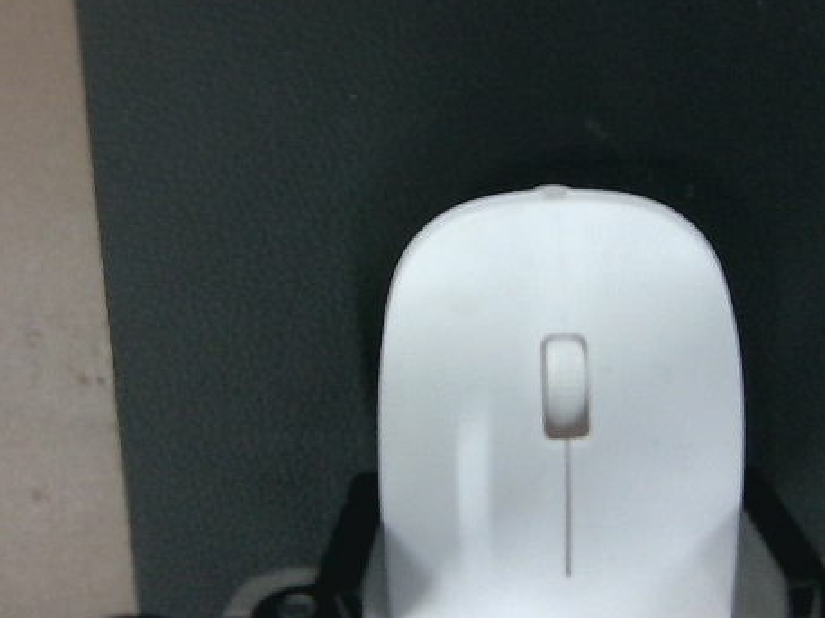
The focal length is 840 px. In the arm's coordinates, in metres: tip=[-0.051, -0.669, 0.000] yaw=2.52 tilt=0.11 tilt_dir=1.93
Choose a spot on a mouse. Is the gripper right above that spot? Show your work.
Mouse: pixel (562, 418)
Where the gripper would land: (554, 514)
Error right in the image ≈ -0.001 m
Error up in the image ≈ 0.029 m
Image right, in the arm's axes = (cos(yaw), sin(yaw)) = (cos(2.52), sin(2.52)) = (-0.813, 0.582)
Image up, in the arm's axes = (-sin(yaw), cos(yaw)) = (-0.582, -0.813)
Move = error right * image right + error up * image up = -0.001 * (-0.813, 0.582) + 0.029 * (-0.582, -0.813) = (-0.016, -0.024) m
Goal = tip + move = (-0.051, -0.669) + (-0.016, -0.024) = (-0.067, -0.693) m
Length of the move = sqrt((-0.016)^2 + (-0.024)^2) = 0.029 m
Lined up (within 0.02 m)? 0.029 >= 0.02, so no
